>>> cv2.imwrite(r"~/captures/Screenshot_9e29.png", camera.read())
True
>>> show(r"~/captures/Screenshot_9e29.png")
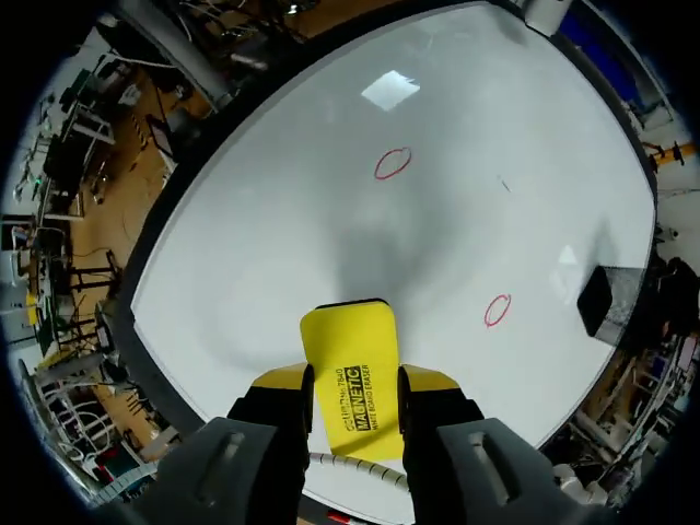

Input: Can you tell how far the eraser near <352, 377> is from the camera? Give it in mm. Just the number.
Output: 98
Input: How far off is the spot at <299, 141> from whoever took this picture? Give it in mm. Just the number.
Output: 187
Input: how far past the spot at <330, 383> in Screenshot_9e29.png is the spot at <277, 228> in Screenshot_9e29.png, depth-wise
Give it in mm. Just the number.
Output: 94
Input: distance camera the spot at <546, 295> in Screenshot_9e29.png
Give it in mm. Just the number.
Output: 176
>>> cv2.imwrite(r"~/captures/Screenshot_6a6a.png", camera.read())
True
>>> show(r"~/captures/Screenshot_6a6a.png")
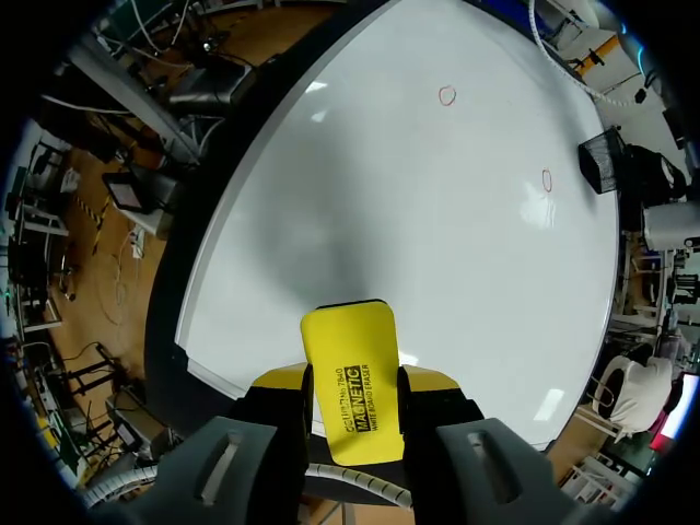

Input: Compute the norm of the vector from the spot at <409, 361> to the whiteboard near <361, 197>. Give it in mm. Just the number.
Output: 146
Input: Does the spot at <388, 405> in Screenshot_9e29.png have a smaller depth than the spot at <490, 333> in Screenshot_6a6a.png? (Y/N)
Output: Y.
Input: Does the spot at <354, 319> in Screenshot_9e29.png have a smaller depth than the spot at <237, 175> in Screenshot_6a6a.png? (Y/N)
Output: Y.
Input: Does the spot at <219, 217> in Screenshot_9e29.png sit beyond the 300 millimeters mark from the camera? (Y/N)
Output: N.
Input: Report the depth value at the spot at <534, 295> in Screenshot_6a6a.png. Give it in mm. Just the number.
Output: 195
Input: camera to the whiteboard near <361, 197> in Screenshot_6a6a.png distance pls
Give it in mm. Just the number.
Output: 186
